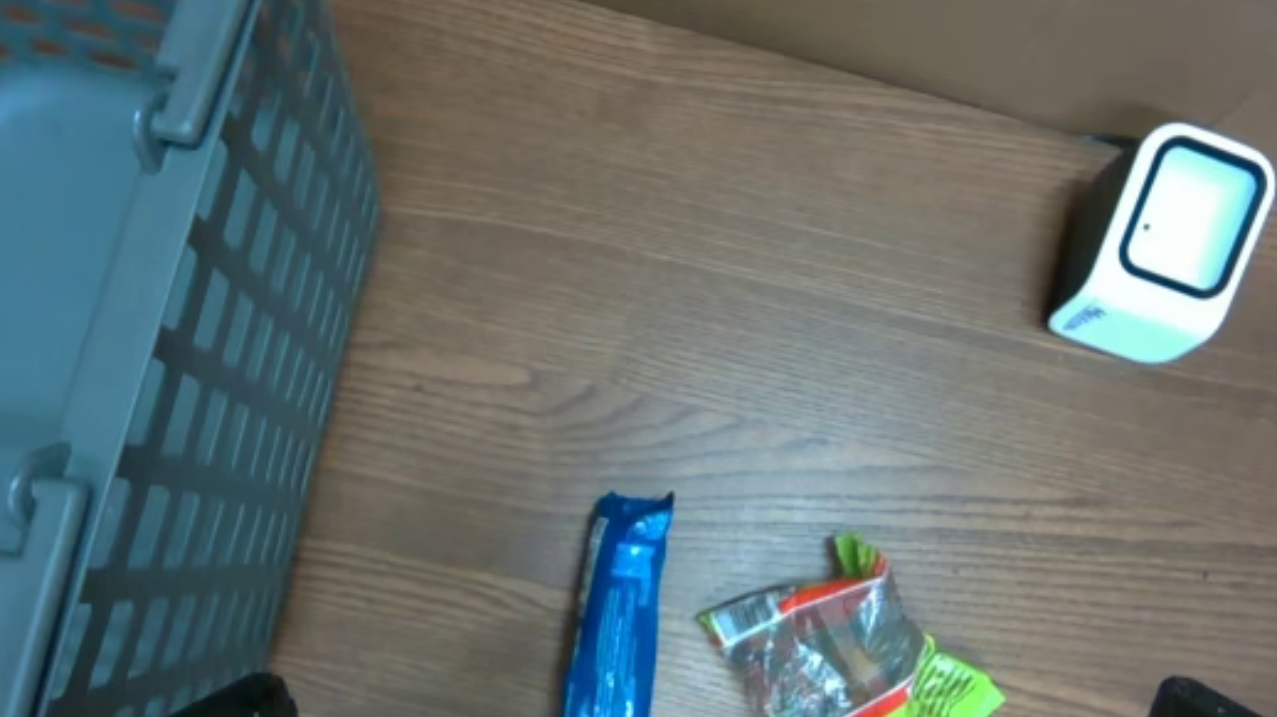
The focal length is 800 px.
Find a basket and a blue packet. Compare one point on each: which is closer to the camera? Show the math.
Basket: pixel (149, 181), depth ≈ 20.9 cm
Blue packet: pixel (610, 683), depth ≈ 42.4 cm
Compare the depths: 20.9 < 42.4
Answer: basket
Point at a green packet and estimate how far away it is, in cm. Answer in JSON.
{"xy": [871, 705], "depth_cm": 43.7}
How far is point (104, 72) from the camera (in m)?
0.447
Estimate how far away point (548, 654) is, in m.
0.460
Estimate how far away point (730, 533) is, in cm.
48.5
